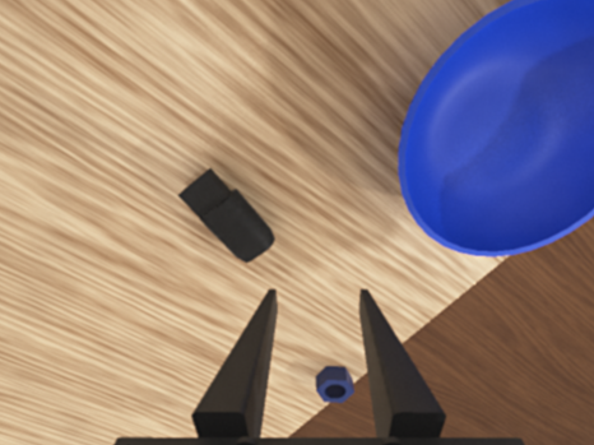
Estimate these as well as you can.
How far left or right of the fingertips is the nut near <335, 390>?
1.4 centimetres right
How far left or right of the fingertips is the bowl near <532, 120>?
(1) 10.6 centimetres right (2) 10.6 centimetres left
(1)
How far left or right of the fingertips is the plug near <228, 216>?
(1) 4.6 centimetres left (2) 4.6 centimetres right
(1)
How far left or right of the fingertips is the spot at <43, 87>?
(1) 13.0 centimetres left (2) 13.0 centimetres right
(1)
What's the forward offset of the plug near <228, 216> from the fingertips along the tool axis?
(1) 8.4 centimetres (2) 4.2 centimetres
(2)
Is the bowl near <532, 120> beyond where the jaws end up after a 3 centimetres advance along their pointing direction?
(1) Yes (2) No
(1)
